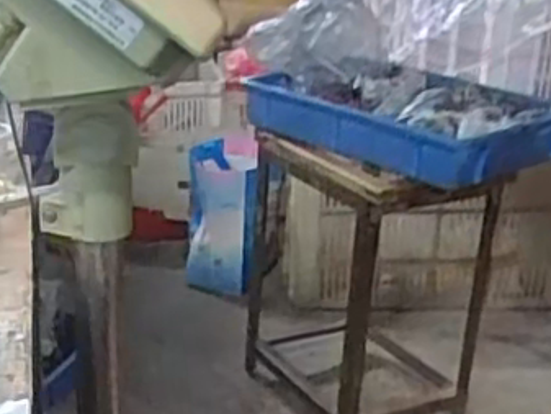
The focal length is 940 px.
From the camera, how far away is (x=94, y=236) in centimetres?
65.0

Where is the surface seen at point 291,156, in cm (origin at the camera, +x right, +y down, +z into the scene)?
(1.9, -7.7, 149.6)

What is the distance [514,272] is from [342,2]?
690mm

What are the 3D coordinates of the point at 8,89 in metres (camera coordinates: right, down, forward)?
(-0.155, -0.070, 0.539)

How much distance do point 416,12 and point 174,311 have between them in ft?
2.315

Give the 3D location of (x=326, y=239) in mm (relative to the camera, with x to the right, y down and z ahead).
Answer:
(93, 66, 1942)

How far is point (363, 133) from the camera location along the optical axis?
1417 mm

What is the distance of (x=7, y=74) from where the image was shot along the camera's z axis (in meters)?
0.537

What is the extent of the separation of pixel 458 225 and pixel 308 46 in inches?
21.80

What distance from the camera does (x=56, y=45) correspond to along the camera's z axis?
520 mm

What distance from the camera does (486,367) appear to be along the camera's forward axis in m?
1.864

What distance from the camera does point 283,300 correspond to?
77.73 inches

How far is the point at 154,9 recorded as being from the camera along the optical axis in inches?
20.03

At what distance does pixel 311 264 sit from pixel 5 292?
1.397 meters

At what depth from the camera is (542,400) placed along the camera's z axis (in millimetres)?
1744

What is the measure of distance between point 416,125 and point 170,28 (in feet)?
2.909

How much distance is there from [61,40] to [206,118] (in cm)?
186.9

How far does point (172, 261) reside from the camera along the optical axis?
2.245m
